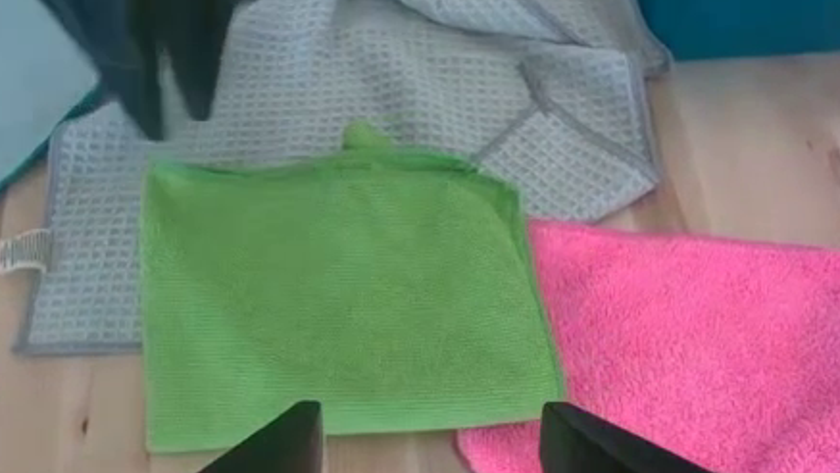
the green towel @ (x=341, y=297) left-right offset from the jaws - left: 2.7 cm
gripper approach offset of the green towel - 19.5 cm
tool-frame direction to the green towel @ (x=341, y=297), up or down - down
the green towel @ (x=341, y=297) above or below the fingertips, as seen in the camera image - above
